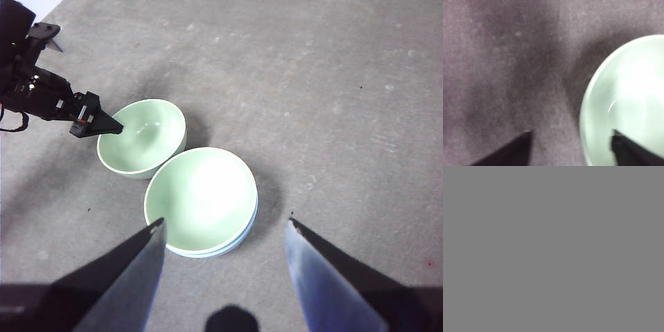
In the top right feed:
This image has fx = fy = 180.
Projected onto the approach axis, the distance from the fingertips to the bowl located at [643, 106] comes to 63 millimetres.
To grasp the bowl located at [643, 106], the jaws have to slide right.
